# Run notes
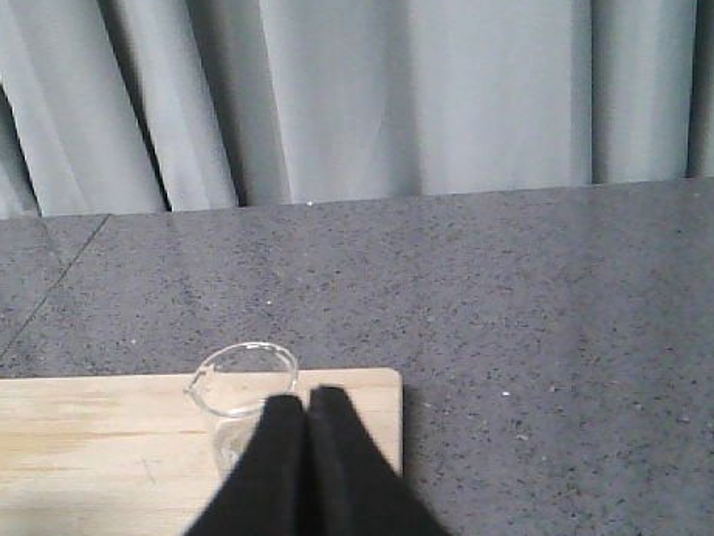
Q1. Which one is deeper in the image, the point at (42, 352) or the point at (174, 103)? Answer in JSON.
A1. {"result": "point at (174, 103)"}

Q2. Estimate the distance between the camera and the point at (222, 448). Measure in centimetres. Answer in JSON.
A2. {"result_cm": 33.7}

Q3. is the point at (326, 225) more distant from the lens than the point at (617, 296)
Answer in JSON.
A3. {"result": true}

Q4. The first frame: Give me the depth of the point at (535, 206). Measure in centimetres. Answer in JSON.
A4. {"result_cm": 60.4}

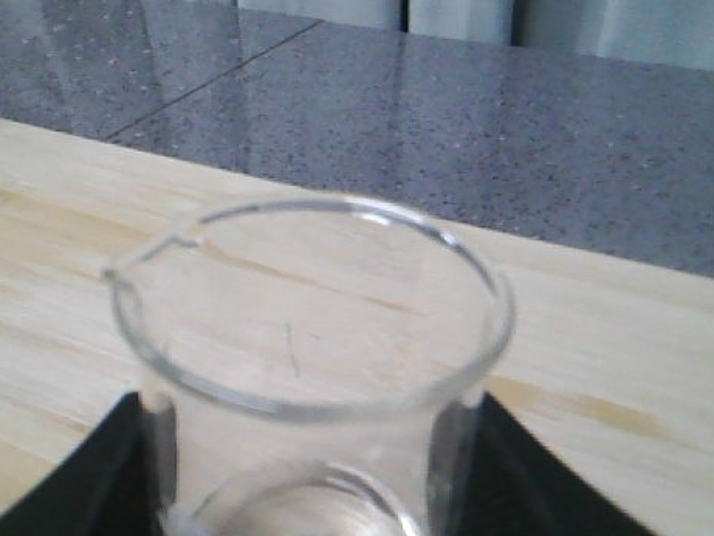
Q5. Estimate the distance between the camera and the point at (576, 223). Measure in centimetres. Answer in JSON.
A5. {"result_cm": 26.8}

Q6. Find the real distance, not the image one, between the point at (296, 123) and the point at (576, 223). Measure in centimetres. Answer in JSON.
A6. {"result_cm": 13.6}

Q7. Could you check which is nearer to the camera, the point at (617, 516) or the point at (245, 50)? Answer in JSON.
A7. {"result": "point at (617, 516)"}

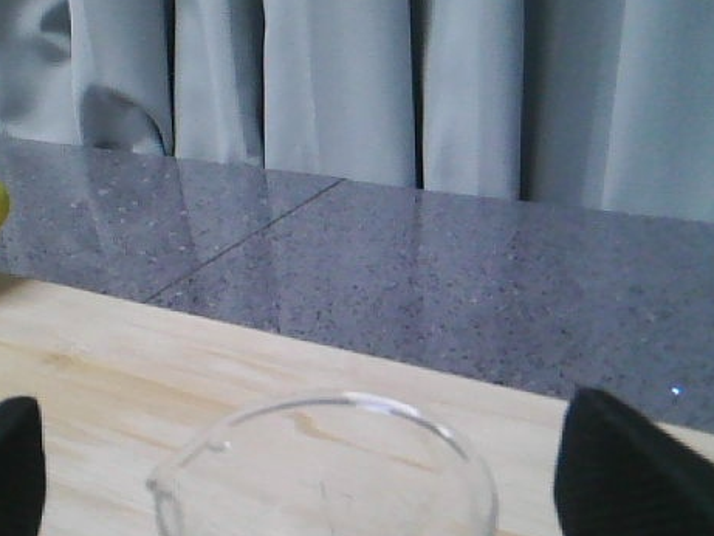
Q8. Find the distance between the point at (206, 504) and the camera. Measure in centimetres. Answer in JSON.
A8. {"result_cm": 19.6}

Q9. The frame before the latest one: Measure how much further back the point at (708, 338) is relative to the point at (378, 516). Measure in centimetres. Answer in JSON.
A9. {"result_cm": 8.2}

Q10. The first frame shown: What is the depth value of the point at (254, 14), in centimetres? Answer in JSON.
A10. {"result_cm": 58.5}

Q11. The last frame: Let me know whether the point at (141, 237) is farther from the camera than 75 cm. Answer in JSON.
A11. {"result": false}

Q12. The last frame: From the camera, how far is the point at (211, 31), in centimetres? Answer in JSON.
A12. {"result_cm": 53.1}

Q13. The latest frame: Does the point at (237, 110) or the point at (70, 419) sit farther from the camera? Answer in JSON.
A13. {"result": "point at (237, 110)"}

